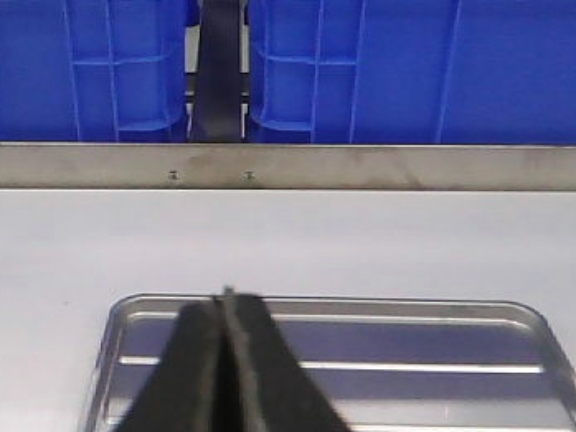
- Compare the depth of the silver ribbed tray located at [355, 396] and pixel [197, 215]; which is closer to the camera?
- The silver ribbed tray located at [355, 396]
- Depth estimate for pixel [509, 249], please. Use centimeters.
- 52.5 centimeters
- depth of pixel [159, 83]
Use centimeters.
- 54.3 centimeters
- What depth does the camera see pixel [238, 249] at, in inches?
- 20.3 inches
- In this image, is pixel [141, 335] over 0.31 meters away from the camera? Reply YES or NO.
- YES
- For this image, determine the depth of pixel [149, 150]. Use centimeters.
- 56.0 centimeters
